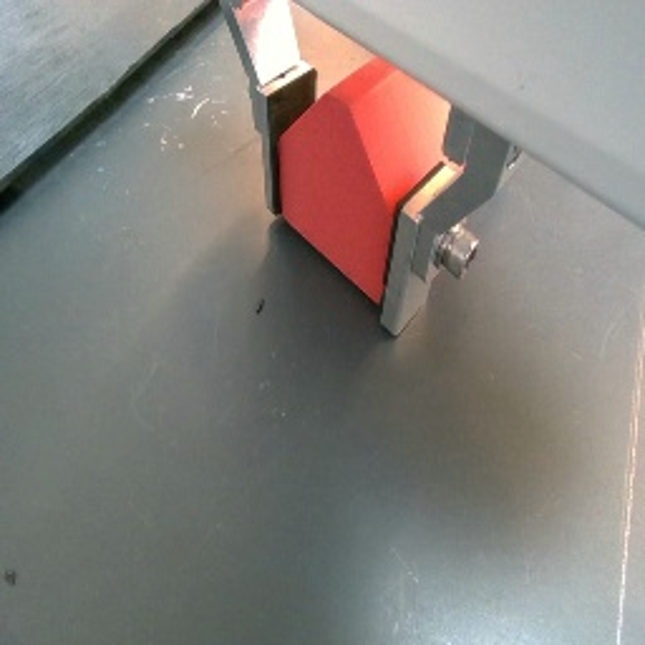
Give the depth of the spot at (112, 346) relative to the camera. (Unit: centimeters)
14.1
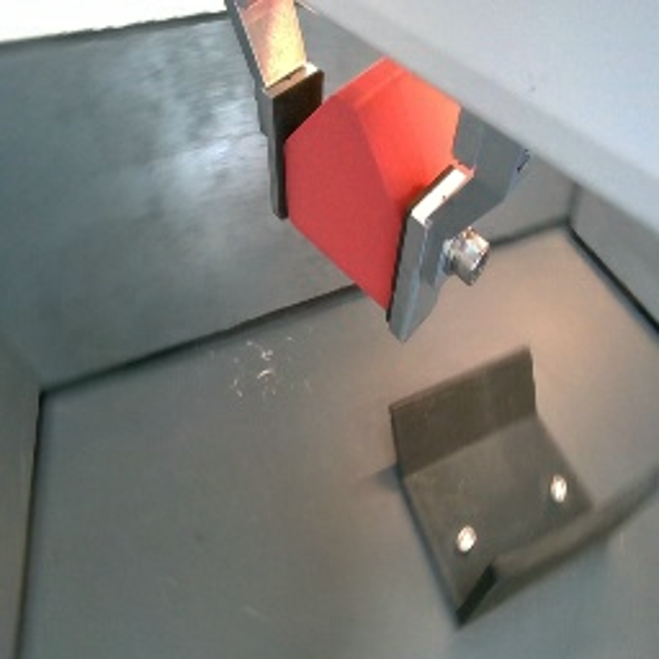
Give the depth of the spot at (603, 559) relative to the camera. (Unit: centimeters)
26.4
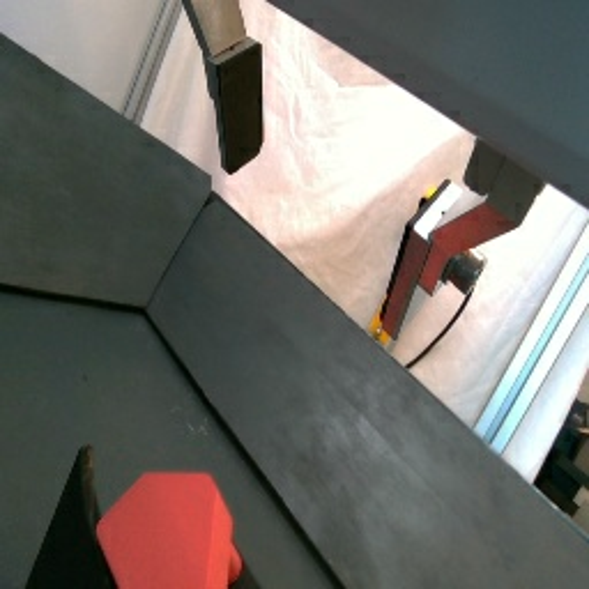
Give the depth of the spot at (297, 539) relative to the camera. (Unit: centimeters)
35.5
